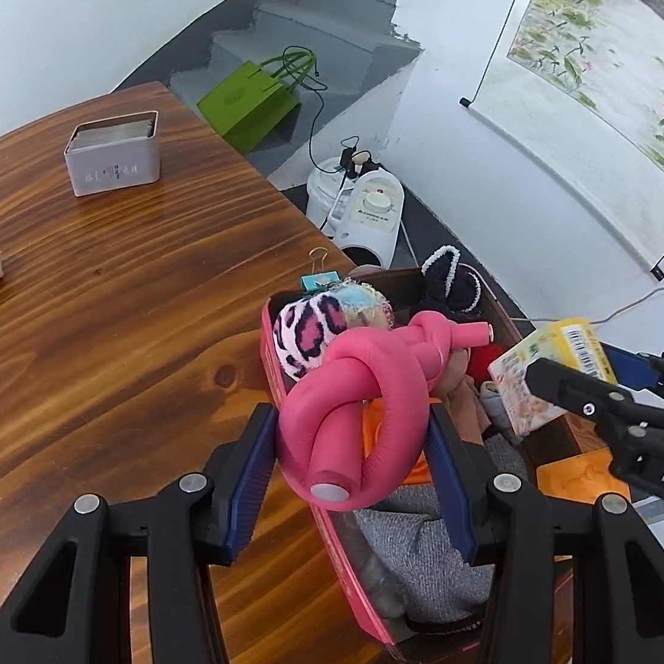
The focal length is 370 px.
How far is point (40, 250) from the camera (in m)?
0.274
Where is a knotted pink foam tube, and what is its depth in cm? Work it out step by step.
Pixel: (366, 364)
Edges: (320, 365), (426, 430)
Span in the image = sqrt((426 - 320)**2 + (430 - 365)**2) = 124 px
True span ~ 3.9 cm
Distance from the camera = focal length * true span / span in the image = 370 * 3.9 / 124 = 11.6 cm
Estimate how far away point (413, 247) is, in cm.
147.1
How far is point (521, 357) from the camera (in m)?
0.174
